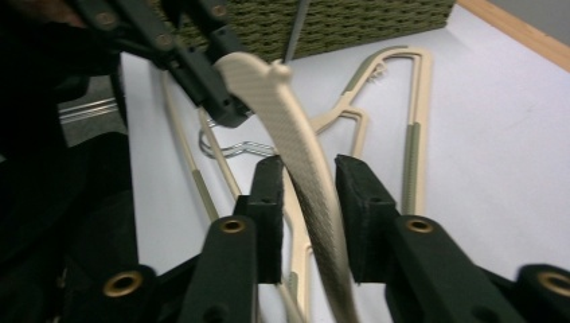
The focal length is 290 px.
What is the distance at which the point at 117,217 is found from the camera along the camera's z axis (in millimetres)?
315

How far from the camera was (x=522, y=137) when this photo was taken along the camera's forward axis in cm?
28.3

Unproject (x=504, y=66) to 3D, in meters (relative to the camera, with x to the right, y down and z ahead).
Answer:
(0.269, -0.115, 0.354)

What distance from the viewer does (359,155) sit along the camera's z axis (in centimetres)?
26.8

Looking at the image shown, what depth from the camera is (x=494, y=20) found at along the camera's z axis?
44.6 cm

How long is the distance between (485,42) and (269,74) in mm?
430

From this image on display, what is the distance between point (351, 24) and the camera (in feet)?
1.16

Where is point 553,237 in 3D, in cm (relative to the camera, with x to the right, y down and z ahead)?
(20.5, 5.8, 22.1)

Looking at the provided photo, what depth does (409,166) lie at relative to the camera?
0.26 meters

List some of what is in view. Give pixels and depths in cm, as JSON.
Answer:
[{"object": "curved strip", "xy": [296, 147], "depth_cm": 8.7}]

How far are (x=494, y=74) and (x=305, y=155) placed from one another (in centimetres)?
36.9

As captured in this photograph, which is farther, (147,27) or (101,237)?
(101,237)

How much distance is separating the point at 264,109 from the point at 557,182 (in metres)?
0.29

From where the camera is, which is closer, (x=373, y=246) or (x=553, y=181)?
(x=373, y=246)

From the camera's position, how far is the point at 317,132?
286mm

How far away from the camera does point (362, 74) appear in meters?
0.33

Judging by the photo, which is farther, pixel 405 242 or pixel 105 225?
pixel 105 225

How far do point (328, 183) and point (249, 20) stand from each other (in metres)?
0.28
